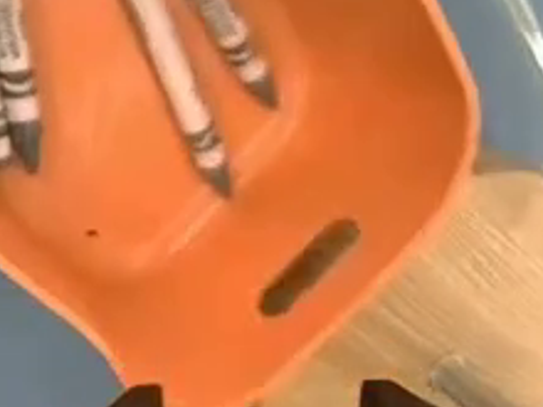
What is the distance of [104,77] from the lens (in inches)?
7.97

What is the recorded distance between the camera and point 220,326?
8.11 inches

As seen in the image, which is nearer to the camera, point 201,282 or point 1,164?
point 1,164

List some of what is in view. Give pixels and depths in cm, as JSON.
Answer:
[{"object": "orange tray", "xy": [62, 77], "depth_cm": 19.7}]

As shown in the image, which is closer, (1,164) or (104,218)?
(1,164)

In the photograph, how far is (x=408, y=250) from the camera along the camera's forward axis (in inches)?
7.91

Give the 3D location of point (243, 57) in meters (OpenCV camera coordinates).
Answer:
(-0.008, -0.037, 0.217)

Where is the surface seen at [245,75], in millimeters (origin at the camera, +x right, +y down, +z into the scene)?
(-8, -33, 220)

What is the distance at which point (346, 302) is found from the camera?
0.661ft

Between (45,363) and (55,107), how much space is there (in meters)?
0.076

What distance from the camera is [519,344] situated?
0.935 feet

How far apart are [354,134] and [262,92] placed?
0.027 metres

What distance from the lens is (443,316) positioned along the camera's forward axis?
0.260 meters

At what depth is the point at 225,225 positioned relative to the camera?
0.228 meters

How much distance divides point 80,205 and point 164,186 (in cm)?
2.4

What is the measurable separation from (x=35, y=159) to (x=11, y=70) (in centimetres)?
2.3

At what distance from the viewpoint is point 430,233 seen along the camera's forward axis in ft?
0.658
